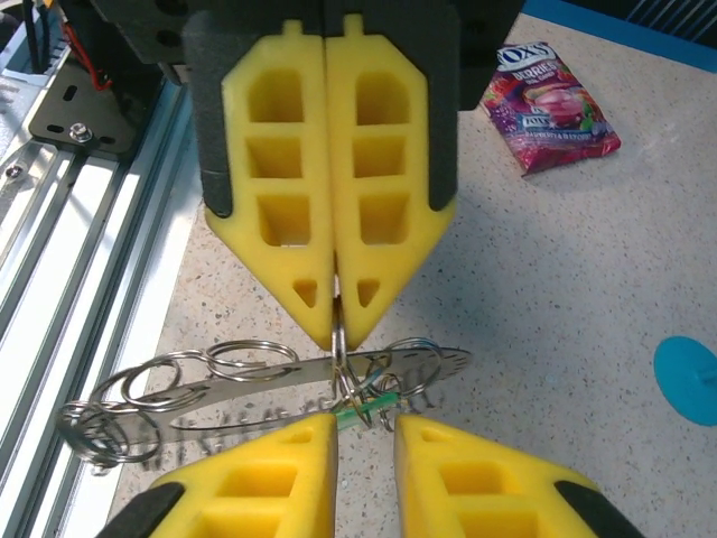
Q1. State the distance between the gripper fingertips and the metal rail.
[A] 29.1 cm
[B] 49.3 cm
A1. A

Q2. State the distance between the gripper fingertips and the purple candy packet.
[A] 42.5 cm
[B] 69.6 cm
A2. A

